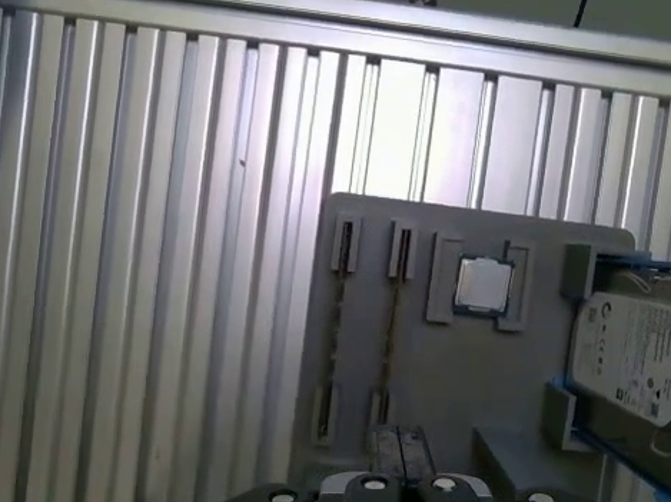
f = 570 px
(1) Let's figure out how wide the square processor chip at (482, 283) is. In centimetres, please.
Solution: around 3.4 cm
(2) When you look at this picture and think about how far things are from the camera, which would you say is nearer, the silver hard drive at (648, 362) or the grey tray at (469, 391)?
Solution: the silver hard drive
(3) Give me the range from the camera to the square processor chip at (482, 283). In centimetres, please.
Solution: around 35.9 cm
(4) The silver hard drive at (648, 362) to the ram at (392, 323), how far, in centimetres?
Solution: around 15.0 cm
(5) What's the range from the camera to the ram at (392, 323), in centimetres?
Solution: around 36.7 cm
